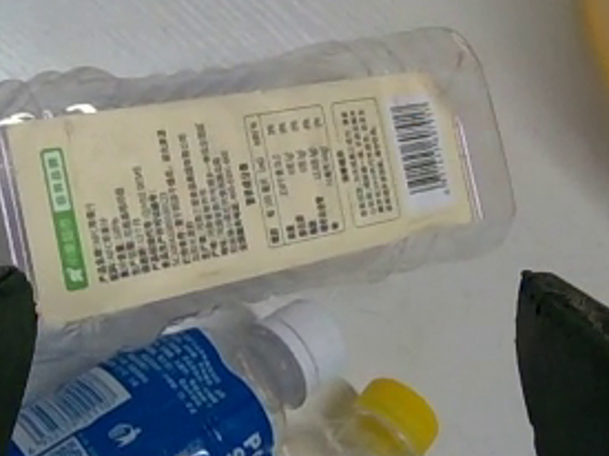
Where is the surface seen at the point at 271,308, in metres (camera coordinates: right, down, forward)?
(-0.012, 0.030, 0.329)

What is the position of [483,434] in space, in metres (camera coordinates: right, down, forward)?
(0.078, 0.090, 0.384)

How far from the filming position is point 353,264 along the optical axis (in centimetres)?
26.5

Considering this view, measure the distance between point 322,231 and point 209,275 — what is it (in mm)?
37

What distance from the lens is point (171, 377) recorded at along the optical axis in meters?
0.256

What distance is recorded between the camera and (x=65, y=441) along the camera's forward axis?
0.237 meters

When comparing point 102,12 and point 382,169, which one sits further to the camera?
point 102,12

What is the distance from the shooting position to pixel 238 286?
0.792 feet

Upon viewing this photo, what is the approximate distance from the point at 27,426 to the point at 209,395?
0.051 meters

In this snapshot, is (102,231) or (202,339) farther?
(202,339)

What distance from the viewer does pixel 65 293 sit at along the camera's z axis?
8.48 inches

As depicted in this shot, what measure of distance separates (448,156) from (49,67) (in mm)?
137

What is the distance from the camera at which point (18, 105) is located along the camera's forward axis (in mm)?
218

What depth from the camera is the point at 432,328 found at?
0.372 meters

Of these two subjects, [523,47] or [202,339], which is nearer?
[202,339]

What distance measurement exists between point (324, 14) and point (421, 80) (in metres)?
0.093

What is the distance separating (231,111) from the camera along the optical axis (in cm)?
23.9

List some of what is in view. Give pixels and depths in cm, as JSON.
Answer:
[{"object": "cream-label bottle", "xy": [233, 187], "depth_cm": 23.7}]
